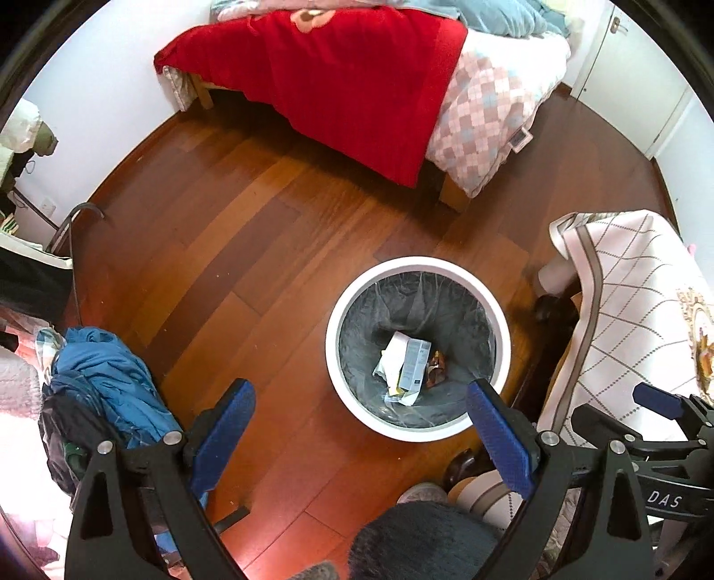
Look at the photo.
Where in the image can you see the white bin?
[417, 435]
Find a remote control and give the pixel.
No remote control in view
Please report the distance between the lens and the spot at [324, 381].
583 mm
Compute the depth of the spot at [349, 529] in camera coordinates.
460 mm
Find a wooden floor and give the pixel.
[214, 249]
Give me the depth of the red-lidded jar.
Red-lidded jar not found
